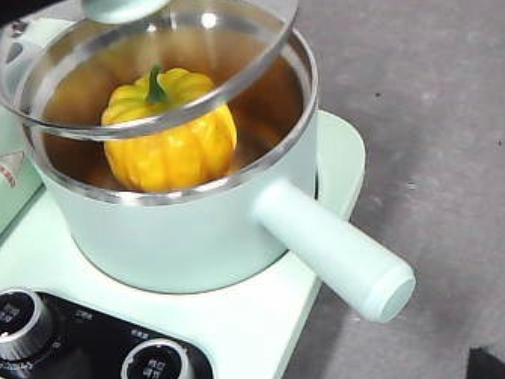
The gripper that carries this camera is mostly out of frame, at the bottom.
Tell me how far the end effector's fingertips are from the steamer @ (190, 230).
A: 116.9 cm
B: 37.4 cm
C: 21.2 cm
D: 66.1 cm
C

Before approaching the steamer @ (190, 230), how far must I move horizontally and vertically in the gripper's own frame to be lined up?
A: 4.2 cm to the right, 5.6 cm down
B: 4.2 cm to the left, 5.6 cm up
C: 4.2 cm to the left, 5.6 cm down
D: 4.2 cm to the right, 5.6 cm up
C

